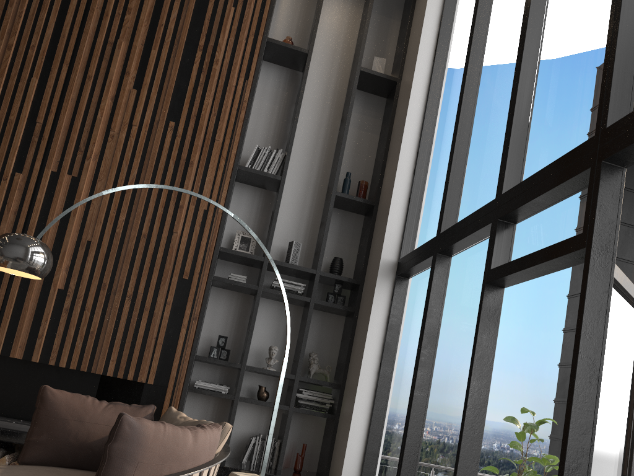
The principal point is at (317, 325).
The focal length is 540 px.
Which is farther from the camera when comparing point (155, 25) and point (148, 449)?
point (155, 25)

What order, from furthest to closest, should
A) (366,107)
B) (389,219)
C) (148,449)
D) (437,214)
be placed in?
(366,107), (389,219), (437,214), (148,449)

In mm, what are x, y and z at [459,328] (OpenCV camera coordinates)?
(952, 16, 3615)

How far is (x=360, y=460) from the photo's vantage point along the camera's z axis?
15.3 feet

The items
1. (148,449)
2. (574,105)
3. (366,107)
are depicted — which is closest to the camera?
(148,449)

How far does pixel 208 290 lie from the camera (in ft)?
16.2

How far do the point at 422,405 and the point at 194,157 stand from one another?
2957 millimetres

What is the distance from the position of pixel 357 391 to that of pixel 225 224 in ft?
6.92

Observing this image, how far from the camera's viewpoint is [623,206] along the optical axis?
91.4 inches

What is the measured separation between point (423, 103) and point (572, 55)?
7.46ft

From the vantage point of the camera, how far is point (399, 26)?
19.8 feet

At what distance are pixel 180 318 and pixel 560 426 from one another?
14.2ft

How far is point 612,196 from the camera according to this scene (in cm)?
235

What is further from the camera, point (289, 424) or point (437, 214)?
point (289, 424)

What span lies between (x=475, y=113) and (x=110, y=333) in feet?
11.3

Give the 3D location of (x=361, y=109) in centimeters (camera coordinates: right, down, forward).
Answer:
(48, -233, 582)

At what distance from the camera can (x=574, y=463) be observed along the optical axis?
2.18m

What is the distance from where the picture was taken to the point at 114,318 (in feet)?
15.1

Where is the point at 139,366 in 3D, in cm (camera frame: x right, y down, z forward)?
(-151, 34, 463)

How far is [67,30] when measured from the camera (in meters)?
4.77

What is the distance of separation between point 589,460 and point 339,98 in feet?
15.6

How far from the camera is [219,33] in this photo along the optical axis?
5.08 m
